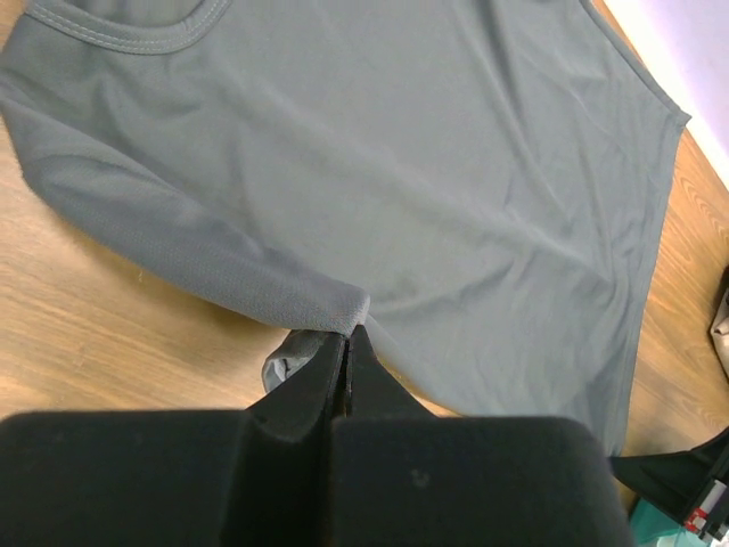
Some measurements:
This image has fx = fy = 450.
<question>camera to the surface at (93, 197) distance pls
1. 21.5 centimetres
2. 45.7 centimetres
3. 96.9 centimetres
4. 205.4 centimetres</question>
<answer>1.</answer>
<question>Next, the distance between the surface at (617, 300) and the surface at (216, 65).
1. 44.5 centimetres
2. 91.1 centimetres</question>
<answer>1.</answer>
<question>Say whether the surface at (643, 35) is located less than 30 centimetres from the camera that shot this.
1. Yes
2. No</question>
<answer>2.</answer>
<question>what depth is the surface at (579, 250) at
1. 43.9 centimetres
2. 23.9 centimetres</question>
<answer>1.</answer>
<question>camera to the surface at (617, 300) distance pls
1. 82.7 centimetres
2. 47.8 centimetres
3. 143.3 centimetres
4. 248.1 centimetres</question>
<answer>2.</answer>
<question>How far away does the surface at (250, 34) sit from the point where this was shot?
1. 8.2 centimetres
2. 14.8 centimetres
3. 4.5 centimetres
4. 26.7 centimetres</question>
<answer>4.</answer>
